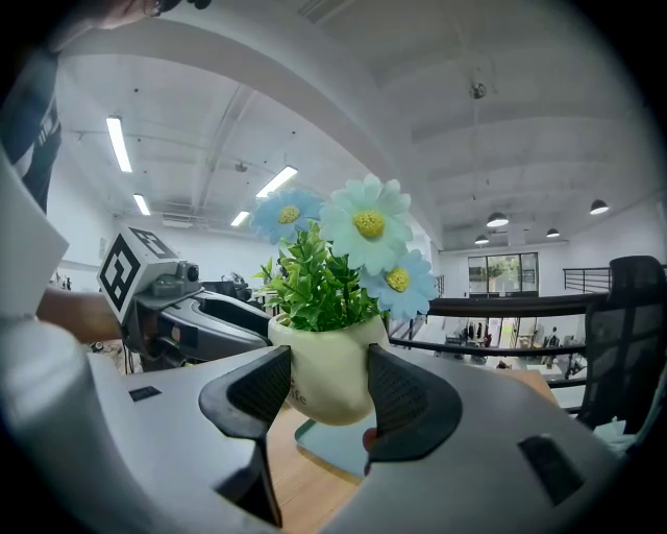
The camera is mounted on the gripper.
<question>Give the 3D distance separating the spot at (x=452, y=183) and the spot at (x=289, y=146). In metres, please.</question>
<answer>4.01 m</answer>
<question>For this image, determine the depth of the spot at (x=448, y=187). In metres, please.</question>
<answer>3.38 m</answer>
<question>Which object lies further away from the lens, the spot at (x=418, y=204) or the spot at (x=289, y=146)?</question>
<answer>the spot at (x=289, y=146)</answer>
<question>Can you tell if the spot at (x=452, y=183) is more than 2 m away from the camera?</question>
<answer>yes</answer>
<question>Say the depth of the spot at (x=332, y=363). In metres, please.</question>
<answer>0.09 m</answer>
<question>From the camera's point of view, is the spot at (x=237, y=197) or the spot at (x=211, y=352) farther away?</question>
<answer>the spot at (x=237, y=197)</answer>
